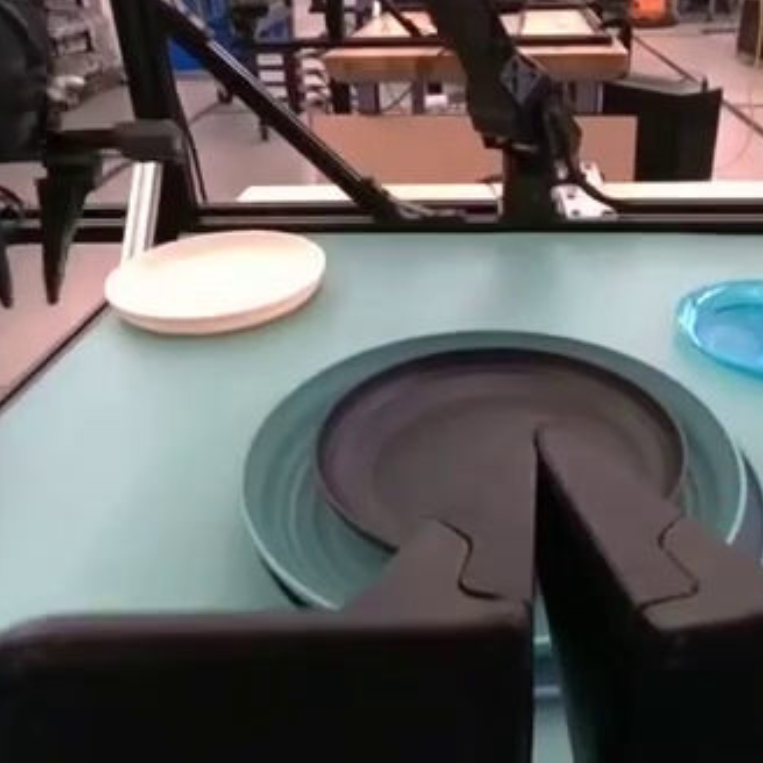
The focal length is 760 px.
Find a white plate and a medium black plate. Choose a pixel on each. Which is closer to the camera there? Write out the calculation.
White plate: at (210, 284), depth ≈ 66.0 cm
Medium black plate: at (417, 429), depth ≈ 43.1 cm
Compare the depths: 43.1 < 66.0
Closer to the camera: medium black plate
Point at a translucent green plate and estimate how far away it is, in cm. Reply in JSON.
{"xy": [324, 564], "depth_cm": 33.2}
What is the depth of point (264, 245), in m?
0.717
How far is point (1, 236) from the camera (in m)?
0.399
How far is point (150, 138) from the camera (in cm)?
40.3
